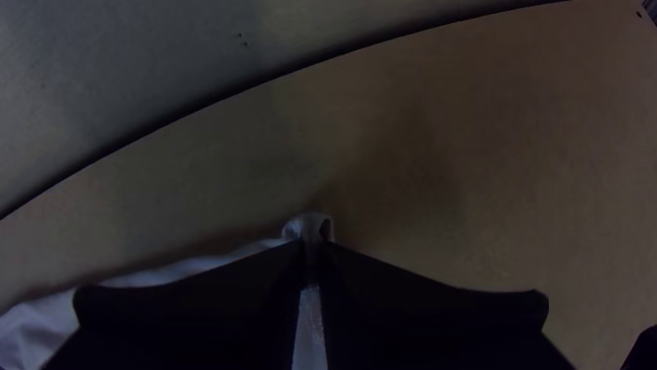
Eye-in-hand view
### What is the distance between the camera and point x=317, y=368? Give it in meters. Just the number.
0.103

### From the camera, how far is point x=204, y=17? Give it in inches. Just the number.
4.1

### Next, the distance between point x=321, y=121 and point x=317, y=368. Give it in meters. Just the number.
0.096

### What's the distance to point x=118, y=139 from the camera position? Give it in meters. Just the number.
0.145

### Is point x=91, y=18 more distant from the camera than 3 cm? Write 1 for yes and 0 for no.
1

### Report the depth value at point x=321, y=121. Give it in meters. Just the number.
0.127

